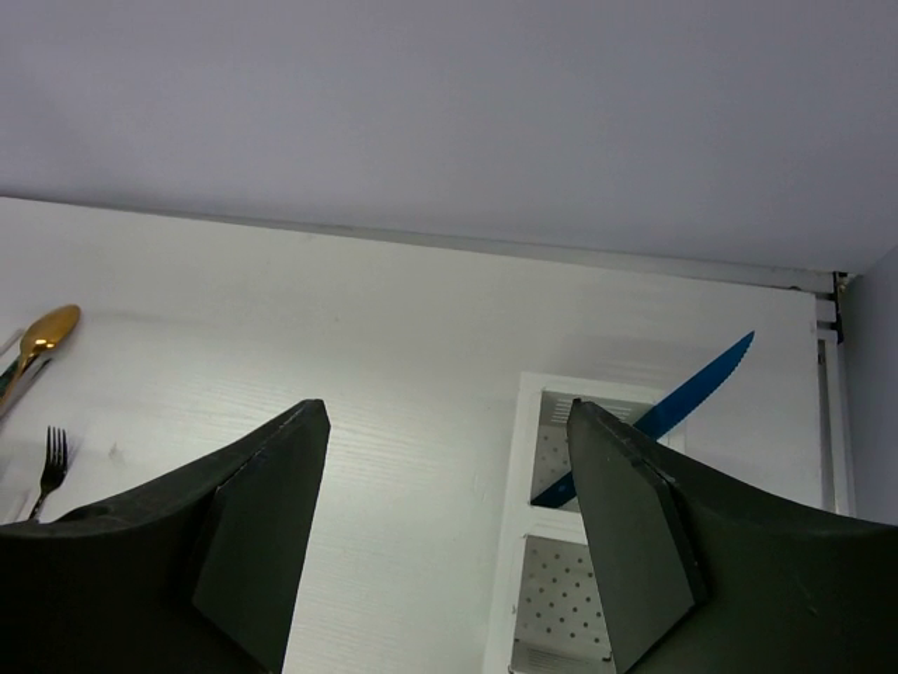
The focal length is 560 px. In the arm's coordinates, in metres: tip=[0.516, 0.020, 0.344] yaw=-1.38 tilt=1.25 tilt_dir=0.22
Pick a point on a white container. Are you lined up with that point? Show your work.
White container: pixel (511, 562)
Going straight down, the gripper lands at: (487, 516)
Offset right in the picture ~ 0.018 m
Offset up in the picture ~ -0.037 m
Picture right, in the arm's axes = (cos(yaw), sin(yaw)) = (cos(-1.38), sin(-1.38)) = (0.190, -0.982)
Picture up, in the arm's axes = (-sin(yaw), cos(yaw)) = (0.982, 0.190)
Move = offset right * picture right + offset up * picture up = 0.018 * (0.190, -0.982) + (-0.037) * (0.982, 0.190) = (-0.033, -0.025) m
New position = tip + move = (0.516, 0.020) + (-0.033, -0.025) = (0.483, -0.005) m
Length of the move = sqrt((-0.033)**2 + (-0.025)**2) = 0.041 m
Lined up (within 0.02 m)? 0.041 >= 0.02, so no
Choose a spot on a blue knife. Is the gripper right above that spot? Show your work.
Blue knife: pixel (674, 407)
Going straight down, the gripper lands at: (487, 516)
Offset right in the picture ~ 0.121 m
Offset up in the picture ~ 0.050 m
Picture right, in the arm's axes = (cos(yaw), sin(yaw)) = (cos(-1.38), sin(-1.38)) = (0.190, -0.982)
Picture up, in the arm's axes = (-sin(yaw), cos(yaw)) = (0.982, 0.190)
Move = offset right * picture right + offset up * picture up = 0.121 * (0.190, -0.982) + 0.050 * (0.982, 0.190) = (0.072, -0.109) m
New position = tip + move = (0.516, 0.020) + (0.072, -0.109) = (0.588, -0.089) m
Length of the move = sqrt(0.072**2 + (-0.109)**2) = 0.131 m
Lined up (within 0.02 m)? 0.131 >= 0.02, so no
